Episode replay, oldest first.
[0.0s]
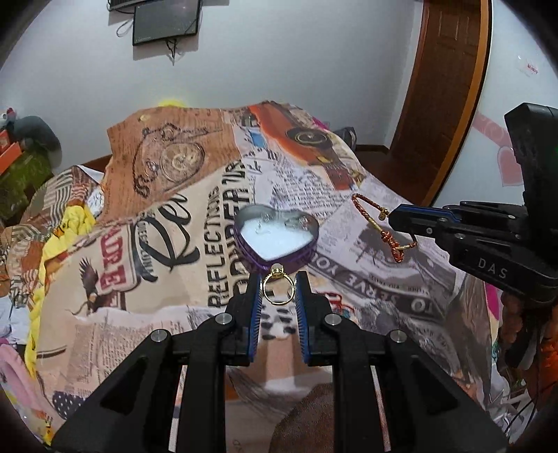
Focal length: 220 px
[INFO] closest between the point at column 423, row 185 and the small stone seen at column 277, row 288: the small stone seen at column 277, row 288
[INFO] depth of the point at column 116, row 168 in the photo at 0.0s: 46.5 cm
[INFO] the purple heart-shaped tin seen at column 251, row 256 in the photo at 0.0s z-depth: 20.9 cm
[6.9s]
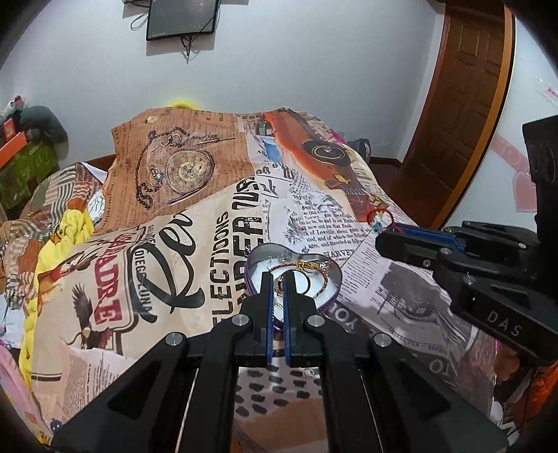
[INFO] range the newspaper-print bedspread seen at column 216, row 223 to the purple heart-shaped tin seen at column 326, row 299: 19.0 cm
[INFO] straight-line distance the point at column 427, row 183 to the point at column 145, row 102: 234.8 cm
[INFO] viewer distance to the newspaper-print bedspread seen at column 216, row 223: 30.1 cm
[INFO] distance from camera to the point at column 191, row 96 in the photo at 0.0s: 111.3 cm
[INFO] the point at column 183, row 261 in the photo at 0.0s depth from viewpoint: 23.8 cm
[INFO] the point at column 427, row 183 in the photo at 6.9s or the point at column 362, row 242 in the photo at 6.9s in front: the point at column 362, row 242 in the photo at 6.9s
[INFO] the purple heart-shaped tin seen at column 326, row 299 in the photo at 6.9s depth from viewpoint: 18.8 cm
